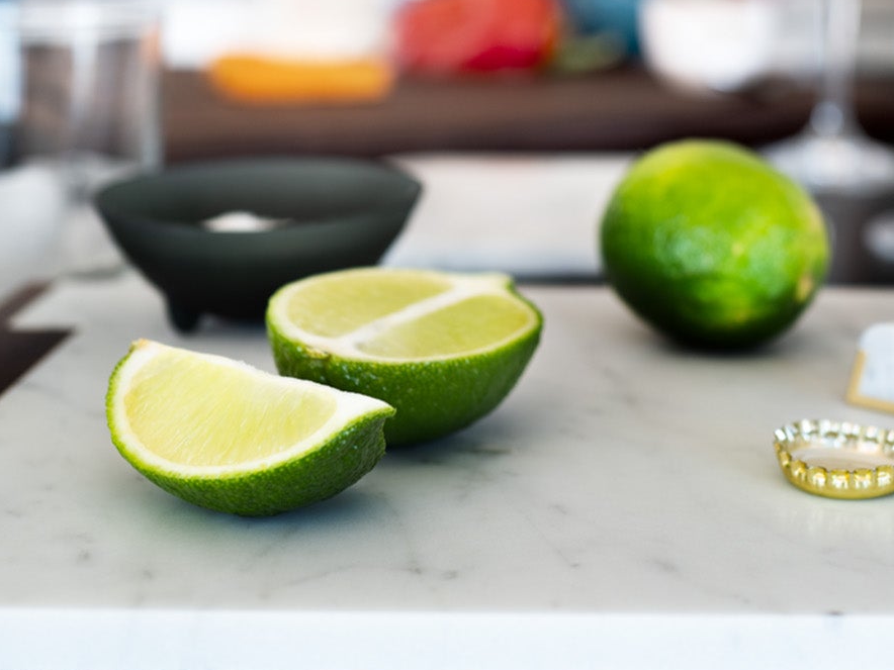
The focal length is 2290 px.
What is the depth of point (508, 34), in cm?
114.1
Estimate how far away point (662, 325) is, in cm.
60.1
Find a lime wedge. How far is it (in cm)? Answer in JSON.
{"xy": [239, 432], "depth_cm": 45.8}
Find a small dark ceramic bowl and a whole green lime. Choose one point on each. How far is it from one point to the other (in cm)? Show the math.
Small dark ceramic bowl: pixel (254, 258), depth ≈ 58.9 cm
Whole green lime: pixel (712, 245), depth ≈ 58.6 cm
Gap across the image ≈ 11.8 cm
Depth gap = 58.9 - 58.6 = 0.3 cm
Straight-line distance = sqrt(gap across the image^2 + depth gap^2) = sqrt(11.8^2 + 0.3^2) = 11.8 cm
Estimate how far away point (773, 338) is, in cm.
60.6
